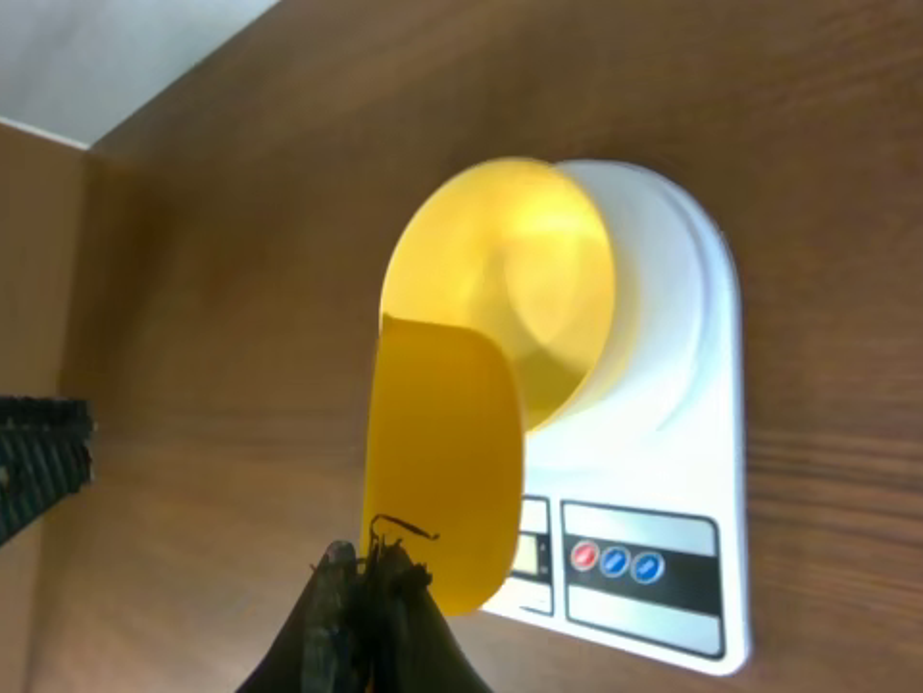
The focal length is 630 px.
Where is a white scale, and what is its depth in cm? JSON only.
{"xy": [629, 570], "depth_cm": 26.5}
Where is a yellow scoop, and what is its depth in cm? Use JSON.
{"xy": [497, 307], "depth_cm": 30.6}
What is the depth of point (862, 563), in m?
0.224
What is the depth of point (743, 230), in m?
0.269
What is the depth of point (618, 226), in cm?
26.7
